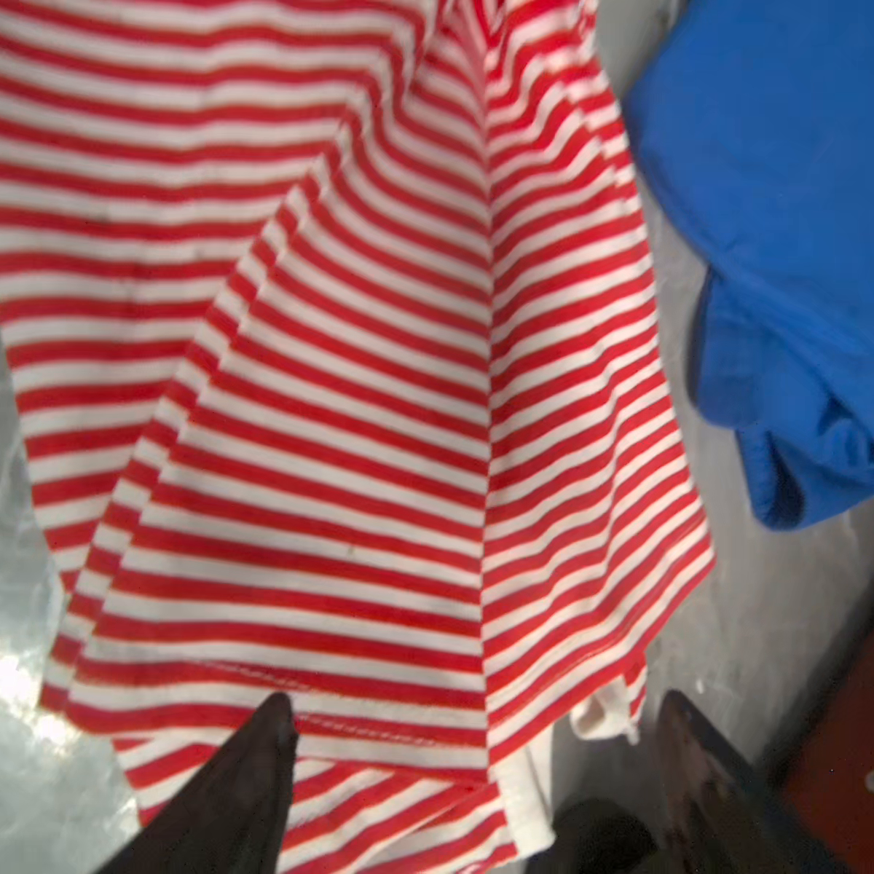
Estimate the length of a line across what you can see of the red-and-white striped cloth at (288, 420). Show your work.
Real span ≈ 19.3 cm
Endpoints: (27, 467), (659, 354)
Apparent span = sqrt((659 - 27)^2 + (467 - 354)^2) = 642 px
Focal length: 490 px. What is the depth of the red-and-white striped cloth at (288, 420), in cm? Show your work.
Distance = focal length * real span / apparent span = 490 * 19.3 / 642 = 14.7 cm
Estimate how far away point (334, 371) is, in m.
0.137
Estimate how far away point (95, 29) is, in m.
0.118
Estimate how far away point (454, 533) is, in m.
0.150
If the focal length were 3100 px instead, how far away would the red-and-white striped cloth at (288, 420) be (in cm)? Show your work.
Distance = focal length * real span / apparent span = 3100 * 19.3 / 642 = 93.2 cm
